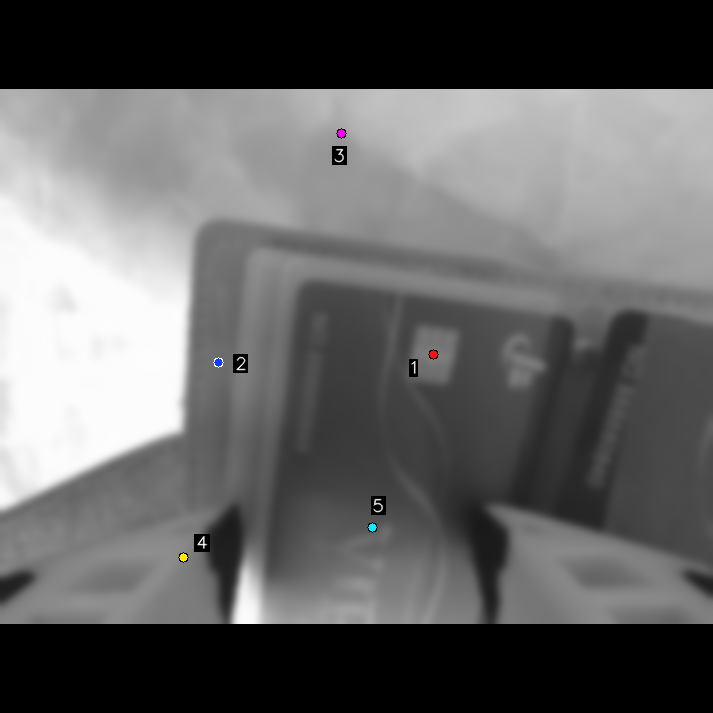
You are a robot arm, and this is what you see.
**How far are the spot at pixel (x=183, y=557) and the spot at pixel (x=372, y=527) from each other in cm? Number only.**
3.7

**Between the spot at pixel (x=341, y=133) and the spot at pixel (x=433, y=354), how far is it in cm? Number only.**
6.2

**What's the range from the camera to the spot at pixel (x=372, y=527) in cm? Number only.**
8.9

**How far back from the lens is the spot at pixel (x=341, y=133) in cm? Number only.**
10.5

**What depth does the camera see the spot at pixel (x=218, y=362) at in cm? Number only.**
8.6

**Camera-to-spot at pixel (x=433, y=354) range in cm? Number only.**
8.1

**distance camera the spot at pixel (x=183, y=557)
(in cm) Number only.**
6.8

